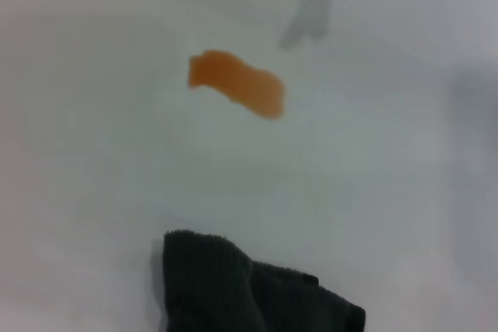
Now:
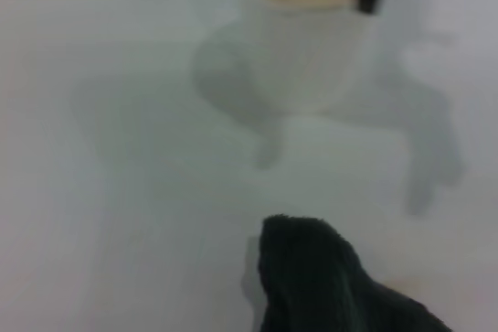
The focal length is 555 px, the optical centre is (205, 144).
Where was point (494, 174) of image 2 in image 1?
[373, 38]
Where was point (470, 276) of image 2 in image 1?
[334, 81]
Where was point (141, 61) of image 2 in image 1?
out of view
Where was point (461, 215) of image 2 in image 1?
[343, 51]
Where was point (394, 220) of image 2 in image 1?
[301, 38]
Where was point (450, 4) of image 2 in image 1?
out of view
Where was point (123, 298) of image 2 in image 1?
[109, 12]
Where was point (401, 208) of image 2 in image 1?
[308, 34]
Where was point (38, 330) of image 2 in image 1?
[46, 7]
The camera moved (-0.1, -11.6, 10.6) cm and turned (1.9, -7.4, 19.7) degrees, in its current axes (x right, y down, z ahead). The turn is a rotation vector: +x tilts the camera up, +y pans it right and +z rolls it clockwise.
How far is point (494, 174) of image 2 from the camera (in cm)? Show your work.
Match in image 1: (373, 38)
Lens distortion: small
Corrected for the turn = (373, 38) rotated by (-1.9, 7.4, -19.7) degrees = (407, -12)
Shift in y = -12 - 174 = -186 px
Pixels from centre = -12 - 144 = -156 px
Depth = (focal length * move down - pixels from centre * move ahead) / shift = (555 * (-11.6) - (-156) * 10.6) / (-186) = (-6438 - (-1653.6)) / (-186) = -4784.4 / (-186) = 25.7 cm
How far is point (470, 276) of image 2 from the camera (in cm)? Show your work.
Match in image 1: (334, 81)
Lens distortion: small
Corrected for the turn = (334, 81) rotated by (-1.9, 7.4, -19.7) degrees = (383, 44)
Shift in y = 44 - 276 = -232 px
Pixels from centre = 44 - 144 = -100 px
Depth = (focal length * move down - pixels from centre * move ahead) / shift = (555 * (-11.6) - (-100) * 10.6) / (-232) = (-6438 - (-1060)) / (-232) = -5378 / (-232) = 23.2 cm
